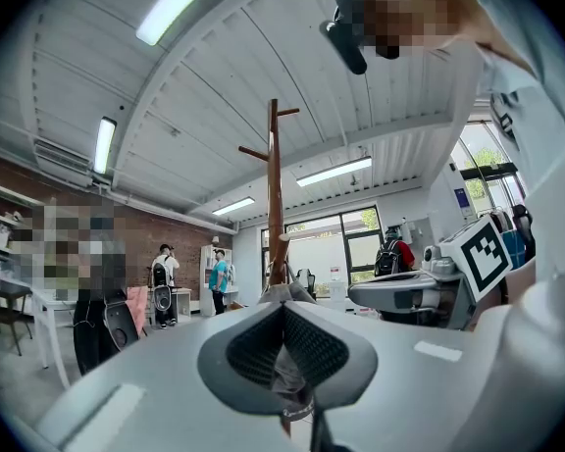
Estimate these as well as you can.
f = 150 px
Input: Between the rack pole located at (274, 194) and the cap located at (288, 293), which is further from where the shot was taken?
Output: The rack pole
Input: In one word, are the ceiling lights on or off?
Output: On
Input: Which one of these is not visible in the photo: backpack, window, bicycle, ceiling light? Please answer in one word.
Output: Bicycle
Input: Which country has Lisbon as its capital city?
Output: Lisbon is the capital city of Portugal.
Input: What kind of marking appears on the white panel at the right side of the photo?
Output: A black-and-white square fiducial marker
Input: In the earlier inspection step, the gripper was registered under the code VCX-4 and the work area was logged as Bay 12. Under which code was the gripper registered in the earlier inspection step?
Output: The gripper was registered under the code VCX-4.
